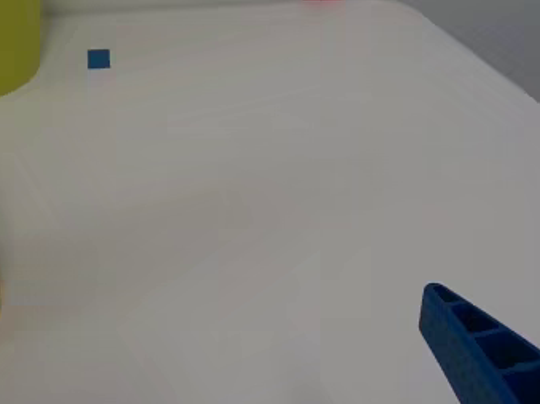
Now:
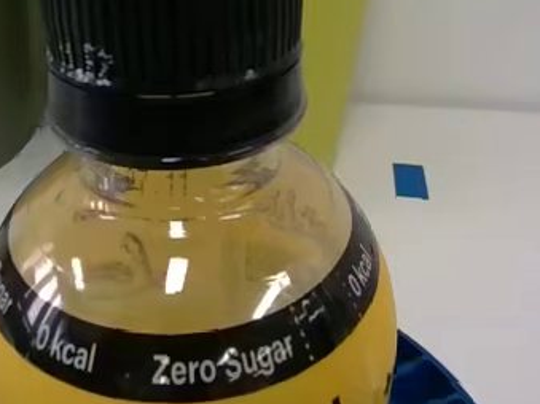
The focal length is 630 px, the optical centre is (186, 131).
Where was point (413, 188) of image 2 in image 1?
[100, 63]
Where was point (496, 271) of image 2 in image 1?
[149, 100]
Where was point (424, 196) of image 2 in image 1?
[108, 66]
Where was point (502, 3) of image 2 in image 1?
out of view
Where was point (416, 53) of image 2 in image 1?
out of view
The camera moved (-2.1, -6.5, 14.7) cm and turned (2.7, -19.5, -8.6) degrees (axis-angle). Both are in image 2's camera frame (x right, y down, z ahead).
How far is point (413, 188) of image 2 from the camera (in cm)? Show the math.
Match in image 1: (100, 63)
Lens distortion: small
Corrected for the turn = (100, 63) rotated by (-2.7, 19.5, 8.6) degrees = (325, 96)
Shift in y = 96 - 188 = -92 px
Pixels from centre = 96 - 131 = -35 px
Depth = (focal length · move down - pixels from centre · move ahead) / shift = (630 · (-6.5) - (-35) · 14.7) / (-92) = (-4095 - (-514.5)) / (-92) = -3580.5 / (-92) = 38.9 cm
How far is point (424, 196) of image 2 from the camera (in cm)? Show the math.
Match in image 1: (108, 66)
Lens distortion: small
Corrected for the turn = (108, 66) rotated by (-2.7, 19.5, 8.6) degrees = (333, 100)
Shift in y = 100 - 196 = -96 px
Pixels from centre = 100 - 131 = -31 px
Depth = (focal length · move down - pixels from centre · move ahead) / shift = (630 · (-6.5) - (-31) · 14.7) / (-96) = (-4095 - (-455.7)) / (-96) = -3639.3 / (-96) = 37.9 cm
